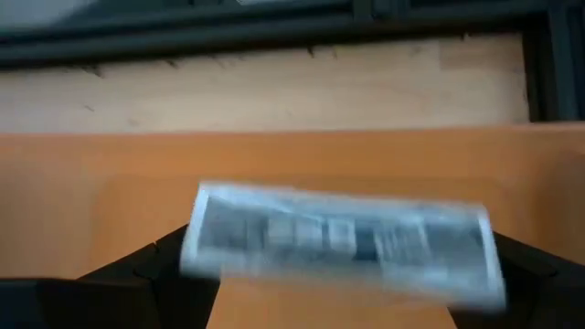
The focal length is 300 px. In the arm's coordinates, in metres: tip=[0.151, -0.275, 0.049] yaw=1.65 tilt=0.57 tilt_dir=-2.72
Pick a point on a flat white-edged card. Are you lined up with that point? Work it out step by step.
Flat white-edged card: pixel (341, 239)
Spot straight below the gripper: (322, 217)
Error right in the image ≈ 0.009 m
Error up in the image ≈ -0.006 m
Image right, in the arm's axes = (cos(yaw), sin(yaw)) = (cos(1.65), sin(1.65)) = (-0.079, 0.997)
Image up, in the arm's axes = (-sin(yaw), cos(yaw)) = (-0.997, -0.079)
Move = error right · image right + error up · image up = 0.009 · (-0.079, 0.997) + (-0.006) · (-0.997, -0.079) = (0.005, 0.009) m
New position = tip + move = (0.151, -0.275) + (0.005, 0.009) = (0.156, -0.266) m
Distance to move = √(0.005² + 0.009²) = 0.010 m
Lined up (within 0.02 m)? 0.010 < 0.02, so yes
